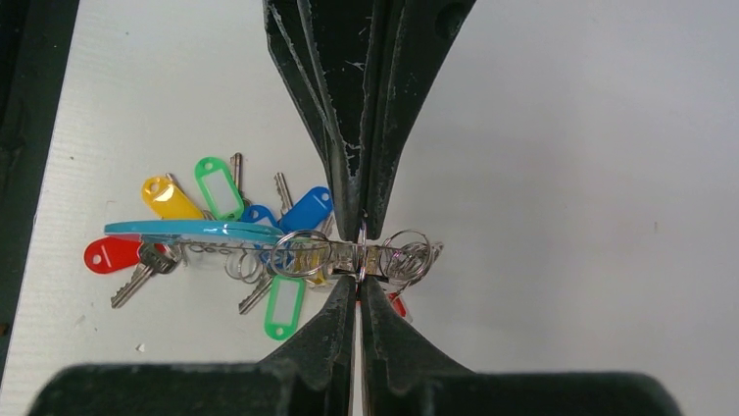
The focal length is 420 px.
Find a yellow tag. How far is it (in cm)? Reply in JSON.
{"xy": [167, 200], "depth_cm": 28.0}
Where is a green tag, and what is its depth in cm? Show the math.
Position in the image: (284, 311)
Edges: (267, 305), (299, 311)
Size in the image = √((299 − 267)² + (311 − 305)²) = 33 px
True size ≈ 2.3 cm
Depth = focal length × true size / size in the image = 420 × 2.3 / 33 = 29.3 cm
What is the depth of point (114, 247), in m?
0.27
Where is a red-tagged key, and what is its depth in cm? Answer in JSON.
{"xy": [112, 255], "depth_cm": 26.8}
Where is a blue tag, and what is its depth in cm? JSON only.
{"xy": [311, 210], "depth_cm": 31.0}
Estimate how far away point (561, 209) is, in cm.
39.2
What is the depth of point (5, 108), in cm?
27.4
